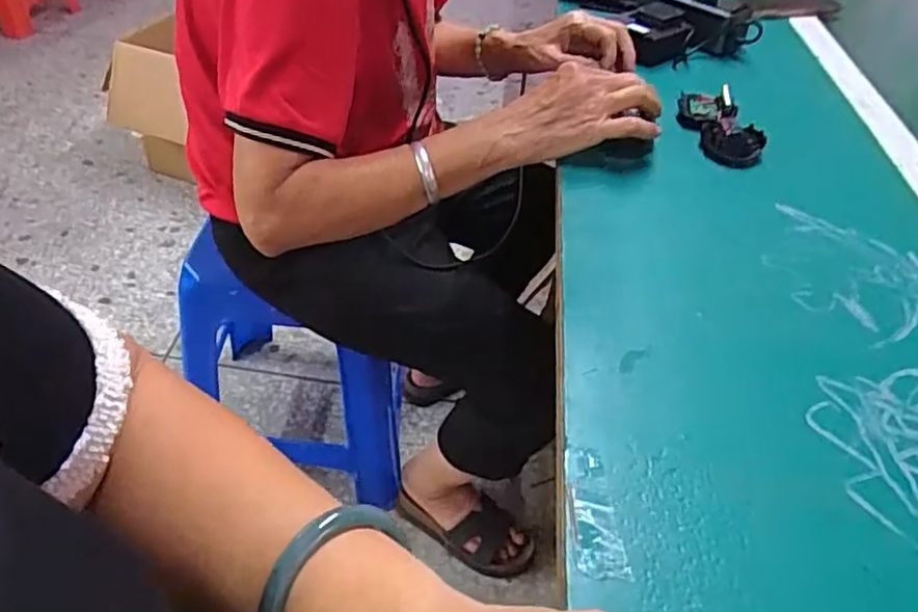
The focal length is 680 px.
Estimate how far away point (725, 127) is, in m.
0.611
